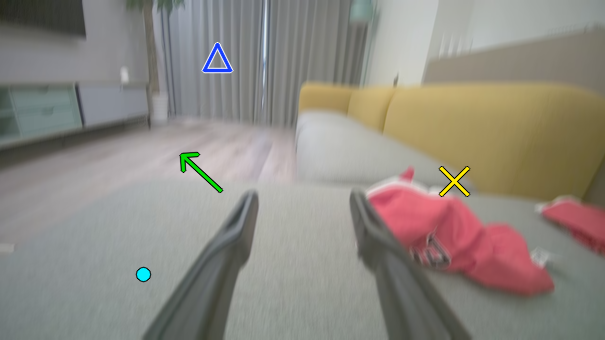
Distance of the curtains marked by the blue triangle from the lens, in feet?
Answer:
Estimated at 11.1 feet.
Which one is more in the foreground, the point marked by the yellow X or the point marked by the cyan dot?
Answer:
The point marked by the cyan dot is closest.
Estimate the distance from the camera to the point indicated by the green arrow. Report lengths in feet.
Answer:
5.9 feet from the camera.
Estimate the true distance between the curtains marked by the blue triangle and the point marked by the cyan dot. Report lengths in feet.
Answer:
They're about 12.6 feet apart.
